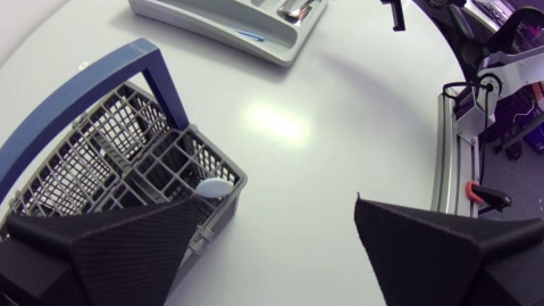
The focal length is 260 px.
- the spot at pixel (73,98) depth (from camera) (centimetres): 9
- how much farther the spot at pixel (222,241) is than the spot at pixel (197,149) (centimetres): 8
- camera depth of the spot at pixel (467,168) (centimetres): 33
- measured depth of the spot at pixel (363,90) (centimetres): 41
